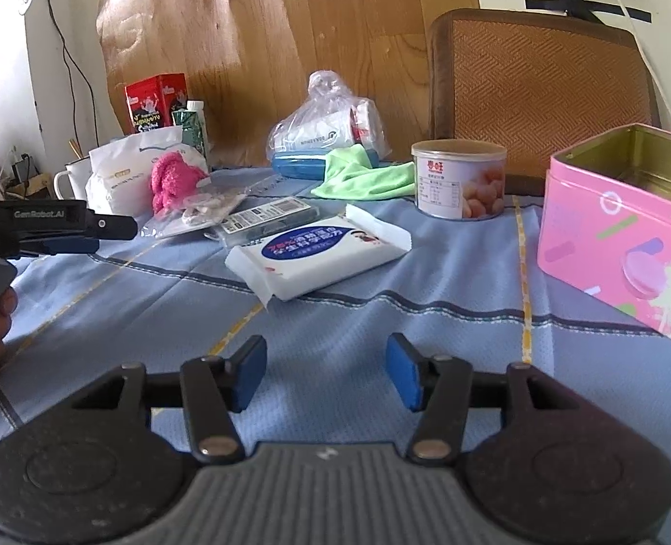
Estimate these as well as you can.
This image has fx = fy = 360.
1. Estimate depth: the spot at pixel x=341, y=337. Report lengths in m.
0.17 metres
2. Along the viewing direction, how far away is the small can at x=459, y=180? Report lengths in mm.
255 millimetres
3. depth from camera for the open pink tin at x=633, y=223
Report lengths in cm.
13 centimetres
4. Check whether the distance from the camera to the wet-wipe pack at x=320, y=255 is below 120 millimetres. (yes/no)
no
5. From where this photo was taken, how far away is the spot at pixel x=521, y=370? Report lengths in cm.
8 centimetres
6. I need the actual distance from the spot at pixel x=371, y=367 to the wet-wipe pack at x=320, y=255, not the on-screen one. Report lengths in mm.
86 millimetres
